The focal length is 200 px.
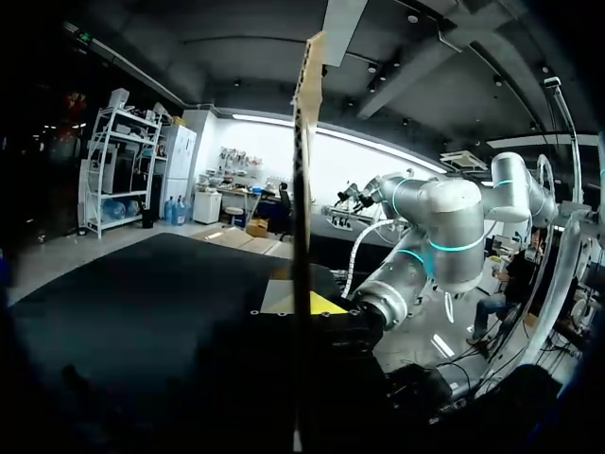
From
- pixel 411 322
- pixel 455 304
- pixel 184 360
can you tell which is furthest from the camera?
pixel 455 304

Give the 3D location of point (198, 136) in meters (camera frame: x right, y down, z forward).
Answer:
(-2.491, -2.013, 3.944)

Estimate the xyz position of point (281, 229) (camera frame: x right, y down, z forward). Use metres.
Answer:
(-0.483, 0.156, 4.143)

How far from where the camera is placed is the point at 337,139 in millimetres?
4843

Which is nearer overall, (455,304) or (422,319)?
(422,319)

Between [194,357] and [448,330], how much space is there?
2.335m

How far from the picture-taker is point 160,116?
253.8 centimetres

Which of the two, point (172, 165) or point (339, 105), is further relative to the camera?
point (339, 105)

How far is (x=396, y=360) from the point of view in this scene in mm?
1103

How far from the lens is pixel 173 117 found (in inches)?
115.96

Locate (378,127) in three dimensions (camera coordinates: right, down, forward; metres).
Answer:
(1.800, -2.299, 4.230)

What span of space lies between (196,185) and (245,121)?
213.0 cm

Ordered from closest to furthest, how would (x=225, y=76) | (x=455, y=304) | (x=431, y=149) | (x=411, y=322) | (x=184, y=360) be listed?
(x=184, y=360) < (x=411, y=322) < (x=455, y=304) < (x=225, y=76) < (x=431, y=149)

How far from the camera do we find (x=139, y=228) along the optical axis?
2412mm

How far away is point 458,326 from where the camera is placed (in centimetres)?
153.2

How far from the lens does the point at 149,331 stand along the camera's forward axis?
20.9 cm

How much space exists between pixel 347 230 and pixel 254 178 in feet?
12.258

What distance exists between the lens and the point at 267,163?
15.613 ft

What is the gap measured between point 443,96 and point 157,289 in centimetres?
423.1

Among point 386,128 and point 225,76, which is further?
point 386,128

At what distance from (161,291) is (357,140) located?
5252mm

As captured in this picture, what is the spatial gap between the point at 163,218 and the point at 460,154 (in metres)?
6.379

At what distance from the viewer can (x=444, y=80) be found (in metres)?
1.952
